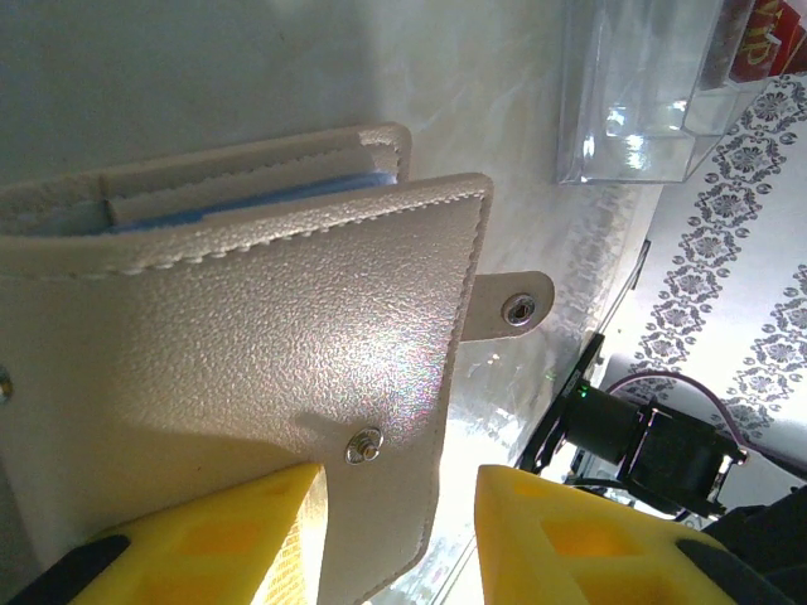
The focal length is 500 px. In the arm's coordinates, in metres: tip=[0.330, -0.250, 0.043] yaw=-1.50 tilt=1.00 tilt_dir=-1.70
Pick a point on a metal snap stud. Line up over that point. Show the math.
Metal snap stud: pixel (366, 444)
Going straight down, the gripper lands at: (367, 468)
Error right in the image: about 0.000 m
Error up in the image: about 0.006 m
Image right, in the arm's axes = (cos(yaw), sin(yaw)) = (cos(-1.50), sin(-1.50)) = (0.071, -0.997)
Image up, in the arm's axes = (-sin(yaw), cos(yaw)) = (0.997, 0.071)
Move = error right * image right + error up * image up = 0.000 * (0.071, -0.997) + 0.006 * (0.997, 0.071) = (0.006, 0.000) m
Goal = tip + move = (0.330, -0.250) + (0.006, 0.000) = (0.336, -0.250) m
Length of the move = sqrt(0.006^2 + 0.000^2) = 0.006 m
Already lined up (within 0.02 m)? 0.006 < 0.02, so yes
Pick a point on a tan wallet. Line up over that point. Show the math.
Tan wallet: pixel (183, 359)
Going straight down, the gripper lands at: (367, 468)
Error right in the image: about -0.024 m
Error up in the image: about 0.043 m
Image right, in the arm's axes = (cos(yaw), sin(yaw)) = (cos(-1.50), sin(-1.50)) = (0.071, -0.997)
Image up, in the arm's axes = (-sin(yaw), cos(yaw)) = (0.997, 0.071)
Move = error right * image right + error up * image up = -0.024 * (0.071, -0.997) + 0.043 * (0.997, 0.071) = (0.041, 0.027) m
Goal = tip + move = (0.330, -0.250) + (0.041, 0.027) = (0.371, -0.223) m
Length of the move = sqrt(0.041^2 + 0.027^2) = 0.049 m
Already lined up (within 0.02 m)? 0.049 >= 0.02, so no
